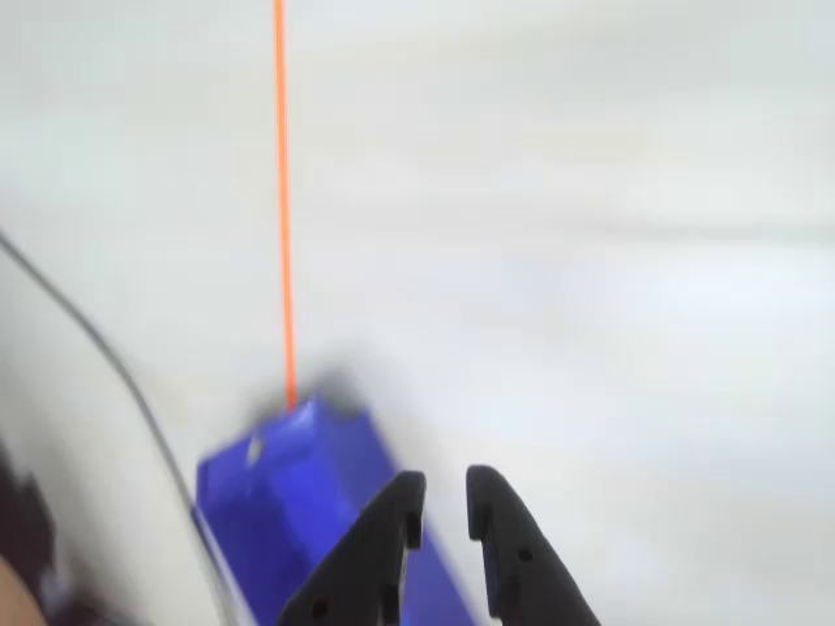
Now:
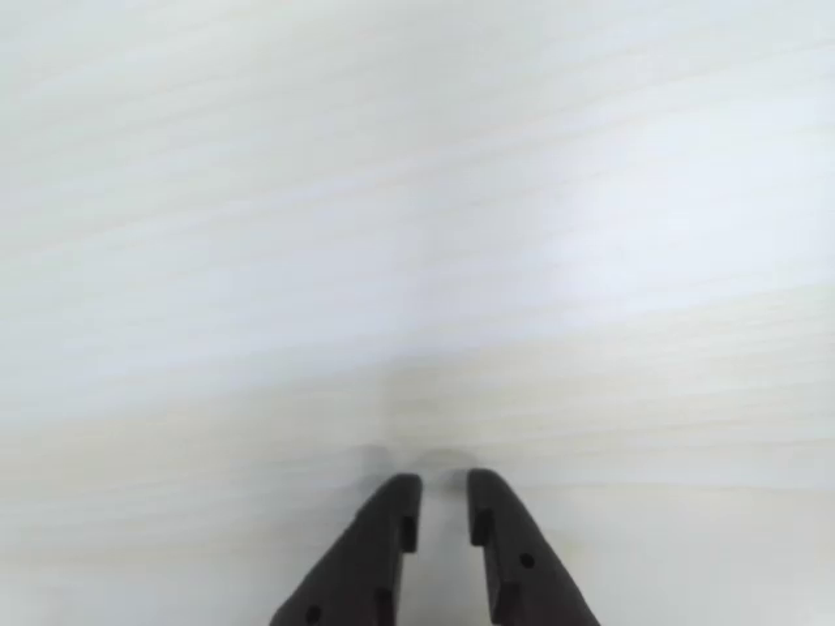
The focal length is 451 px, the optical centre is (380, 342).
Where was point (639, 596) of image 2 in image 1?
out of view
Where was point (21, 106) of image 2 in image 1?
[684, 289]
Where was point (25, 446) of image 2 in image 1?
[625, 509]
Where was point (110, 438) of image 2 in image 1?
[701, 528]
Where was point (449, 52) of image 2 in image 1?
out of view
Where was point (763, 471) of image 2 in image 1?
out of view
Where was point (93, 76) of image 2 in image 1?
[759, 289]
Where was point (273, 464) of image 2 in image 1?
out of view
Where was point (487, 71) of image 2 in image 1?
out of view
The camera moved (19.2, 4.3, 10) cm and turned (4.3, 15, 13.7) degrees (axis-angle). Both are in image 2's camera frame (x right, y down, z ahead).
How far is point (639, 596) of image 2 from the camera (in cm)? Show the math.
In image 1: out of view, so can't triangulate
Estimated depth ≈ 11.3 cm
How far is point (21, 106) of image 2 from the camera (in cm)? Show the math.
In image 1: (684, 289)
Lens distortion: small
With the camera's turn undone = (684, 289) rotated by (-4.3, -15, -13.7) degrees = (520, 279)
Disparity in x = 520 − 21 = 499 px
Pixels from centre = 520 − 380 = 140 px
Depth = (focal length × move right − pixels from centre × move ahead) ÷ disparity = (451 × 19.2 − 140 × 10) ÷ 499 = (8659.2 − 1400) ÷ 499 = 7259.2 ÷ 499 = 14.5 cm
